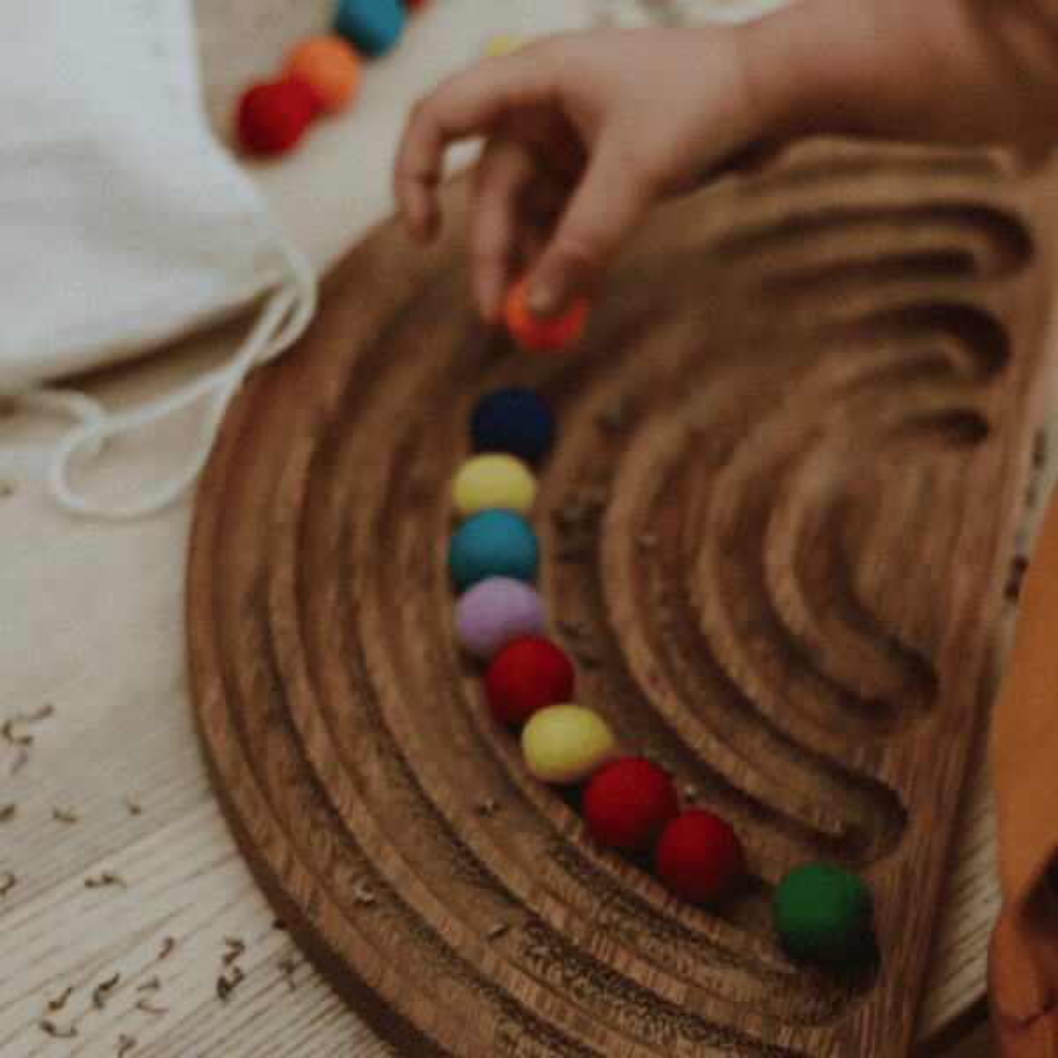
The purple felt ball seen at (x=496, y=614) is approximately 2.1 centimetres in width.
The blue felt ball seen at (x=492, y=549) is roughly 2.1 centimetres across.
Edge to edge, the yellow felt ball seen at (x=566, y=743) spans 2.0 centimetres.
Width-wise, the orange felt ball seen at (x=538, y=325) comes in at 2.0 centimetres.
